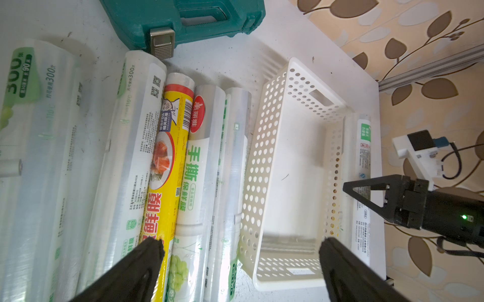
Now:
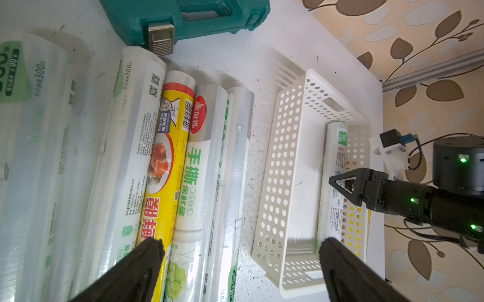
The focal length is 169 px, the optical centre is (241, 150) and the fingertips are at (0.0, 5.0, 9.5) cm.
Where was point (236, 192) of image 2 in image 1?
[235, 188]
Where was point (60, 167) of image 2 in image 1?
[69, 164]
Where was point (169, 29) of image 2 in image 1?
[169, 34]
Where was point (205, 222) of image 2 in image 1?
[206, 217]
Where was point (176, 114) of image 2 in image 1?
[176, 114]
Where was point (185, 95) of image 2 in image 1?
[184, 96]
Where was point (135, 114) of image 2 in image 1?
[138, 114]
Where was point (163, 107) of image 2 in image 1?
[164, 107]
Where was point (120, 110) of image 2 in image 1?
[124, 110]
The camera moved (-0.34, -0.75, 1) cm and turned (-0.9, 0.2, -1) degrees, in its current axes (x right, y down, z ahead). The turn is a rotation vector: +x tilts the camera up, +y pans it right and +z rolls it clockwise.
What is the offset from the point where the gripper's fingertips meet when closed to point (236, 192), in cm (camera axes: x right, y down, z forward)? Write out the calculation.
Match in image 1: (235, 188)
Lens distortion: small
Corrected for the turn = (235, 188) rotated by (0.9, -0.2, 1) degrees = (234, 185)
Shift in y = 185 - 192 = -7 px, too small to triangulate
Estimated depth ≈ 24.4 cm
Right of the camera ≈ -0.7 cm
Down from the camera ≈ 5.7 cm
Offset = (right, down, depth) - fingertips = (-0.7, 5.7, 24.4) - (0.0, 5.0, 9.5) = (-0.7, 0.7, 14.9) cm
If I closed now, would that point be between the fingertips? no
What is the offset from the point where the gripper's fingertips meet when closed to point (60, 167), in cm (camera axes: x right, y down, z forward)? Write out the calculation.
Match in image 1: (69, 164)
Lens distortion: small
Corrected for the turn = (69, 164) rotated by (0.9, -0.2, 1) degrees = (68, 158)
Shift in y = 158 - 167 = -9 px, too small to triangulate
Estimated depth ≈ 16.0 cm
Right of the camera = (x - centre x) · depth / focal length = (60 - 241) · 16.0 / 169 = -17.1 cm
Down from the camera = (y - centre y) · depth / focal length = (167 - 150) · 16.0 / 169 = 1.6 cm
Offset = (right, down, depth) - fingertips = (-17.1, 1.6, 16.0) - (0.0, 5.0, 9.5) = (-17.1, -3.4, 6.5) cm
If I closed now, would that point be between the fingertips? no
